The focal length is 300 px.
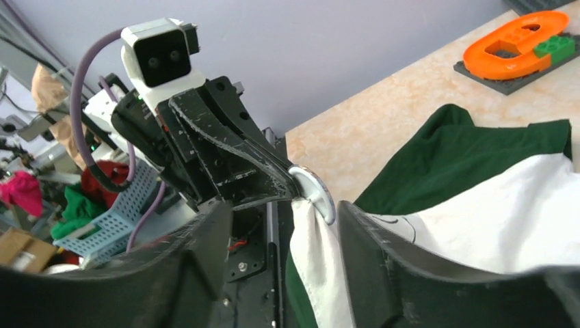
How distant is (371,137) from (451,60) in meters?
0.221

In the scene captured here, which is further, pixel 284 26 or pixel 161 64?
pixel 284 26

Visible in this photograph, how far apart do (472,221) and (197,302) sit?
30.1cm

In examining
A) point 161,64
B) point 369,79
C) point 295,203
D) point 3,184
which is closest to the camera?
point 295,203

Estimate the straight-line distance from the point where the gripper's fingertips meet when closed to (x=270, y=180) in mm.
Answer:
49

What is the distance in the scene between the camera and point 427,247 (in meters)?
0.317

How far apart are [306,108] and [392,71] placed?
22.0 cm

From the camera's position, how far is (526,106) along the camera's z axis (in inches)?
15.56

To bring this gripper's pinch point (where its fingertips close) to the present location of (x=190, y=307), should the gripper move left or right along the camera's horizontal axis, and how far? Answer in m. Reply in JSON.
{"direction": "left", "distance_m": 0.026}

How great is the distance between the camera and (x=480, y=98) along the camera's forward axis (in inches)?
17.67

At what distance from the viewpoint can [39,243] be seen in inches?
46.96

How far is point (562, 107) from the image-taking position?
366 mm

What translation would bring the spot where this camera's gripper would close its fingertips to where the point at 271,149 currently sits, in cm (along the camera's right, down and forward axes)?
(-0.9, -3.2, 5.8)

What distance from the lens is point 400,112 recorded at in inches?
20.74

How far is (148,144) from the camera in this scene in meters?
0.304

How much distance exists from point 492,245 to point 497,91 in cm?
27.2

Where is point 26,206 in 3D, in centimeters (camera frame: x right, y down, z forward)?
(-210.8, 32.4, 233.4)

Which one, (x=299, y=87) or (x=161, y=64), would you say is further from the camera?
(x=299, y=87)

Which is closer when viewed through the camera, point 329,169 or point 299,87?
point 329,169

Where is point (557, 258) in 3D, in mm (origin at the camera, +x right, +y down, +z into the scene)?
(239, 83, 262)

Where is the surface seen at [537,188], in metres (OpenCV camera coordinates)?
(0.250, 0.022, 0.296)

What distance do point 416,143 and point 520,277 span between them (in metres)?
0.403

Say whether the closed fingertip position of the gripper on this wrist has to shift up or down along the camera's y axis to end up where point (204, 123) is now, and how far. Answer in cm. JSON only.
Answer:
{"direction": "up", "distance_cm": 5.2}

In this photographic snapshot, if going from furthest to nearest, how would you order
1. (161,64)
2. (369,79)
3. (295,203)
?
(369,79)
(161,64)
(295,203)

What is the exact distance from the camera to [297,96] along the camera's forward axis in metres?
0.712

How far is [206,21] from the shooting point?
0.600 meters

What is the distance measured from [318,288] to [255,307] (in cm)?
26.0
